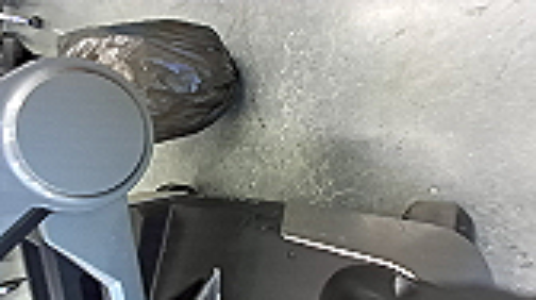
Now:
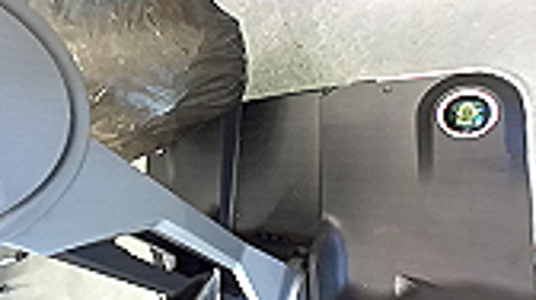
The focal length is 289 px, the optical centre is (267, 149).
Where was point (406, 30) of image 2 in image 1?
[374, 126]
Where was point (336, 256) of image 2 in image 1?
out of view
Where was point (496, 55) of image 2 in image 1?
[477, 174]
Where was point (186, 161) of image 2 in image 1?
hidden
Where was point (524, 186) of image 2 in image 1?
out of view
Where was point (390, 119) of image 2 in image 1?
[290, 299]
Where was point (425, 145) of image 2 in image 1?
out of view
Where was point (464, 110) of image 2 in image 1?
out of view
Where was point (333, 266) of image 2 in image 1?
out of view
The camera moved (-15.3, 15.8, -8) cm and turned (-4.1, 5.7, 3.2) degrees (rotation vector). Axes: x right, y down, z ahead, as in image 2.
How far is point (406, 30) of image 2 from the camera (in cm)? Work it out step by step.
In image 1: (374, 126)
Lens distortion: small
Without the rotation = (374, 126) rotated by (4.1, -5.7, -3.2) degrees = (341, 101)
Parallax in y = 101 - 30 = 71 px
Pixels from centre = 101 - 149 = -48 px
Depth = (focal length * move down - pixels from centre * move ahead) / parallax = (289 * 15.8 - (-48) * (-8)) / 71 = (4566.2 - 384) / 71 = 4182.2 / 71 = 58.9 cm
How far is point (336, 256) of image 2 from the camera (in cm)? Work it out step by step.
In image 1: out of view, so can't triangulate
Depth by eye ≈ 37.0 cm
